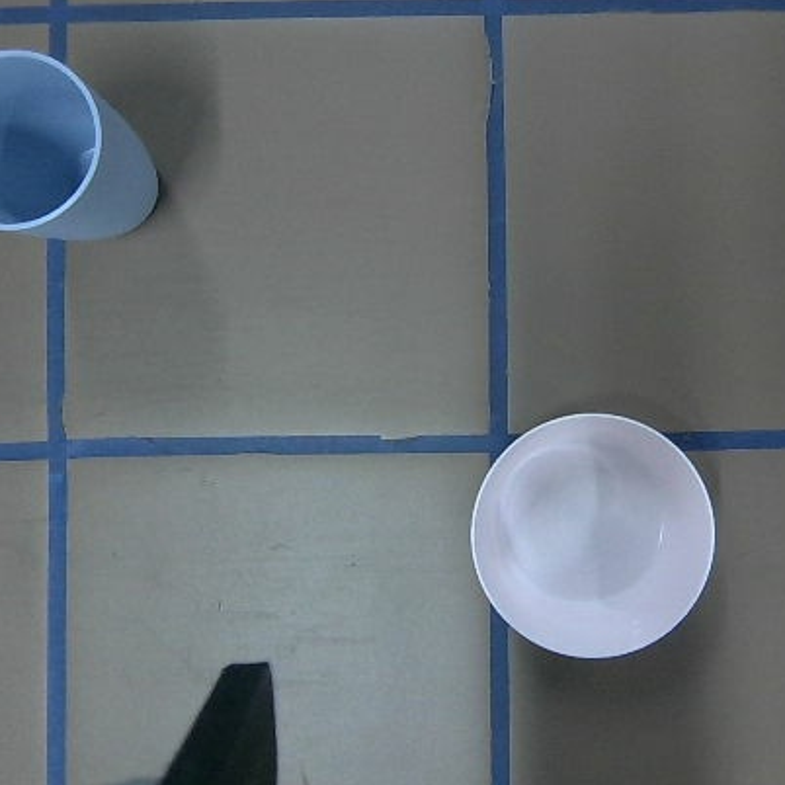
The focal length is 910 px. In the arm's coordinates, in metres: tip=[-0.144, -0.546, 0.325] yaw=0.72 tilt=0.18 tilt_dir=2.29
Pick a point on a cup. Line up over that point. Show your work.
Cup: pixel (28, 155)
Going straight down, the gripper lands at: (504, 502)
Offset right in the picture ≈ -0.241 m
Offset up in the picture ≈ 0.185 m
Picture right, in the arm's axes = (cos(yaw), sin(yaw)) = (cos(0.72), sin(0.72)) = (0.752, 0.659)
Picture up, in the arm's axes = (-sin(yaw), cos(yaw)) = (-0.659, 0.752)
Move = offset right * picture right + offset up * picture up = -0.241 * (0.752, 0.659) + 0.185 * (-0.659, 0.752) = (-0.303, -0.020) m
Goal = tip + move = (-0.144, -0.546) + (-0.303, -0.020) = (-0.447, -0.566) m
Length of the move = sqrt((-0.303)^2 + (-0.020)^2) = 0.304 m
Already lined up (within 0.02 m)? 0.304 >= 0.02, so no
